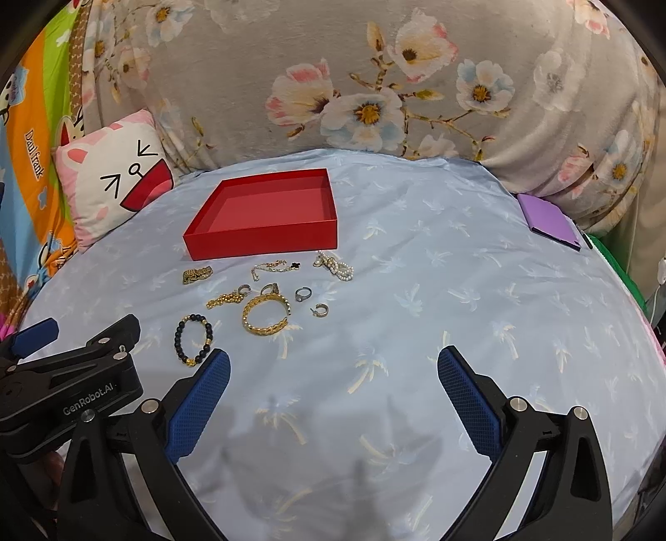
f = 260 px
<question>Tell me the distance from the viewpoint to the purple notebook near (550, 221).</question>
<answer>Around 0.481 m</answer>
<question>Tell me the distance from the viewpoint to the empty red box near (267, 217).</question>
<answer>Around 0.473 m</answer>
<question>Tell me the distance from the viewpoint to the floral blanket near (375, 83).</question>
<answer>Around 0.486 m</answer>
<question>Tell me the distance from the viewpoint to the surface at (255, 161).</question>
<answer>Around 0.648 m</answer>
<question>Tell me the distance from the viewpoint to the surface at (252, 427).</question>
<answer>Around 0.197 m</answer>
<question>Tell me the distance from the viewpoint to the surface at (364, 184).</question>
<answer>Around 0.551 m</answer>
